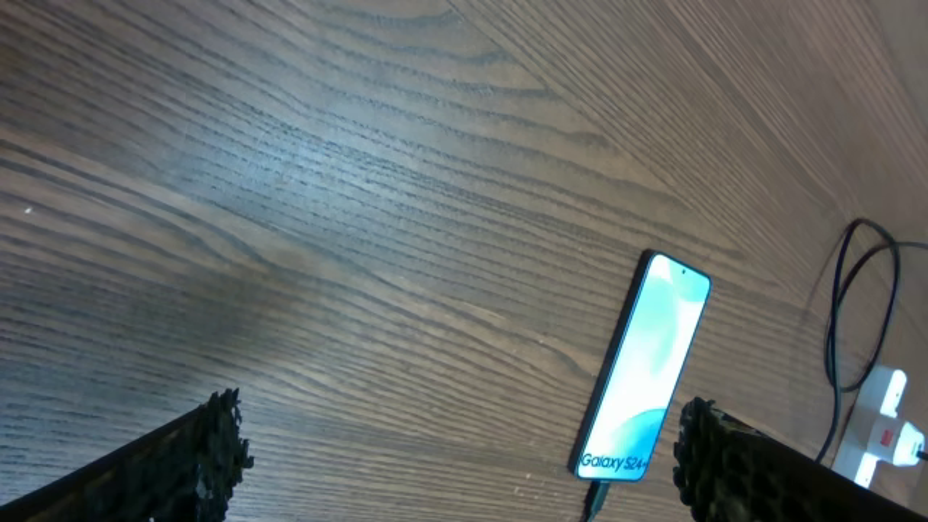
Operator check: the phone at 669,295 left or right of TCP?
Right
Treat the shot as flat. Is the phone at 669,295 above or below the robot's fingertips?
Above
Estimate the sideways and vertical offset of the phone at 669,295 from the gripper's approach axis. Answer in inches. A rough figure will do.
5 in right, then 3 in down
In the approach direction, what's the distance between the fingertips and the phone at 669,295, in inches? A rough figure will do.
Around 8 in
